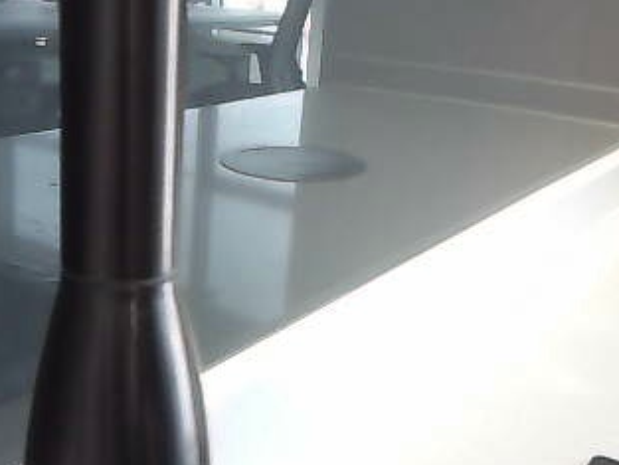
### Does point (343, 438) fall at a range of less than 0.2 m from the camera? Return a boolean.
false

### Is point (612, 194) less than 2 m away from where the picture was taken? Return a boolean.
true

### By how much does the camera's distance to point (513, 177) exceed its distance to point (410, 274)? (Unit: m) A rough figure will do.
0.16 m

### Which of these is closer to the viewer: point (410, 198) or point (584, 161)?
point (410, 198)

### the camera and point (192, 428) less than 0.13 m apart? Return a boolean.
false

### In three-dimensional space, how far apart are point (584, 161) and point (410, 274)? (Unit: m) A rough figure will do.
0.35 m

